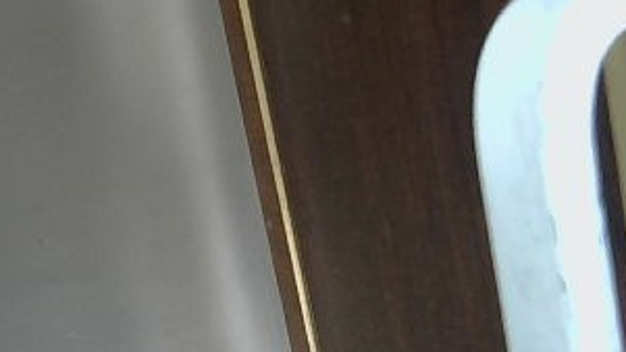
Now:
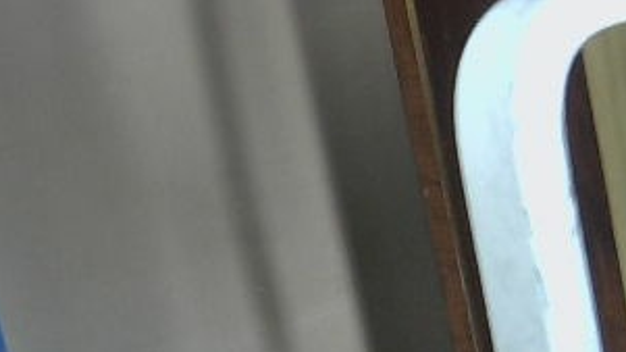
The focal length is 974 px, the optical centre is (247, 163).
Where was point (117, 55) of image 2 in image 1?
out of view
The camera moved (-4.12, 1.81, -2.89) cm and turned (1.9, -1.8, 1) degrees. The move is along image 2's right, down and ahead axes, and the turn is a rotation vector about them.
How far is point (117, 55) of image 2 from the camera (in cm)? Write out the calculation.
Same point in image 1: out of view, so can't triangulate
Estimated depth: about 26.8 cm
